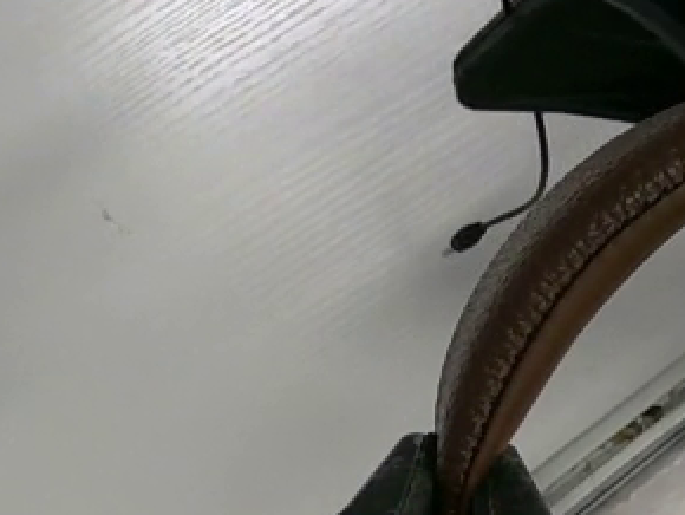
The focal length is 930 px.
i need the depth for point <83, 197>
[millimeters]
It's about 389 millimetres away.

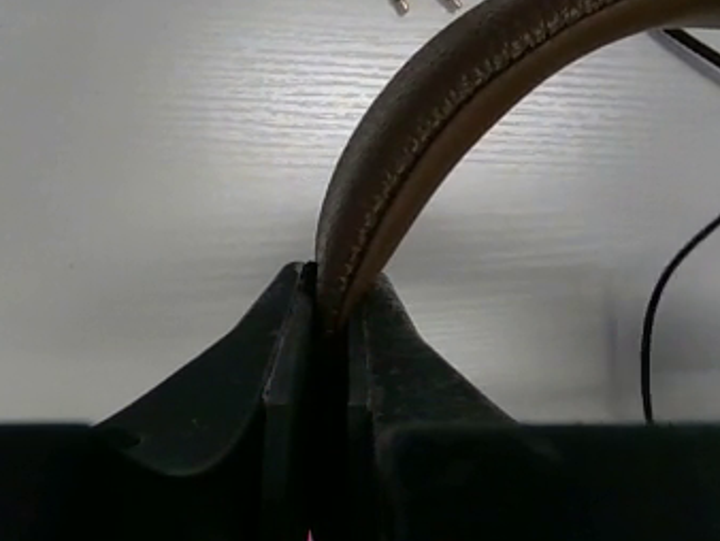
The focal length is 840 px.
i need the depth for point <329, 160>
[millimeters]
It's about 254 millimetres away.

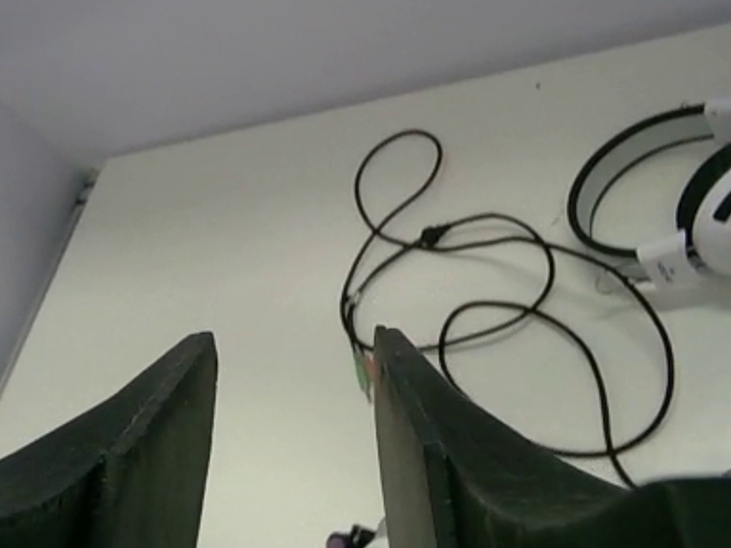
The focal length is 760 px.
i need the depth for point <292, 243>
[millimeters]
It's about 774 millimetres away.

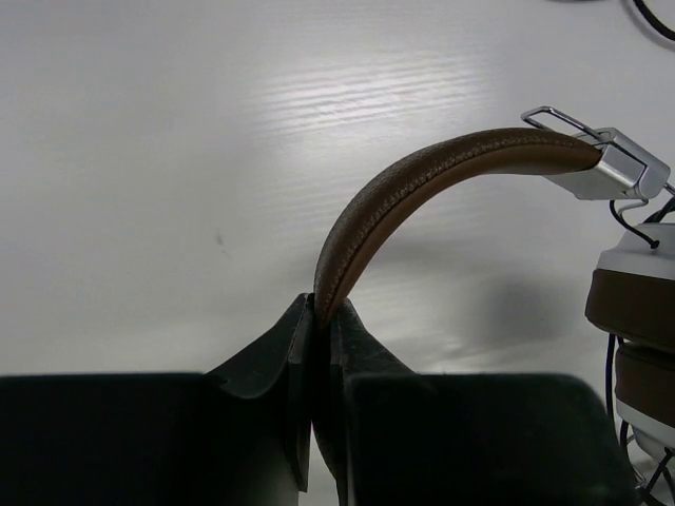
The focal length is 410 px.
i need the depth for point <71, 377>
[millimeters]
It's about 34 millimetres away.

